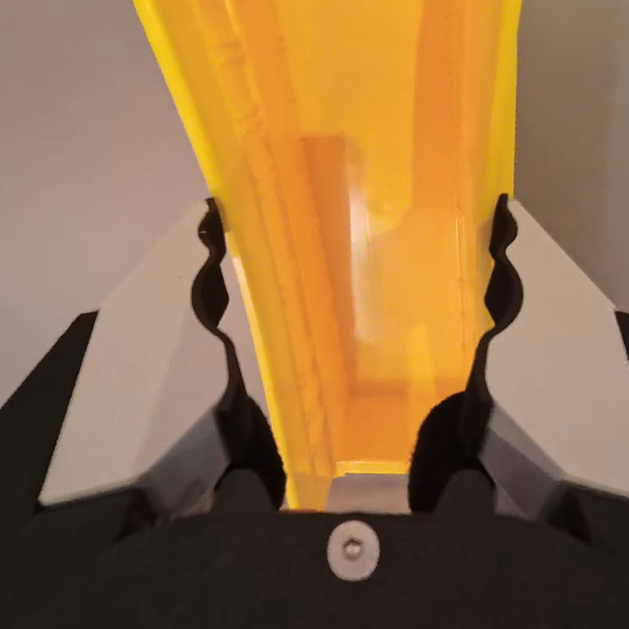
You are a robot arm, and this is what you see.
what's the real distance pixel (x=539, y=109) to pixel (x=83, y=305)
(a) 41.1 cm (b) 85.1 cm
(a) 41.1 cm

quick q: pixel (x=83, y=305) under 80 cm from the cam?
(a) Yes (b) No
(a) Yes

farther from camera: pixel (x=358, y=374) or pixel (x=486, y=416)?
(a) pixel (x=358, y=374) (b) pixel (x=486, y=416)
(a) pixel (x=358, y=374)

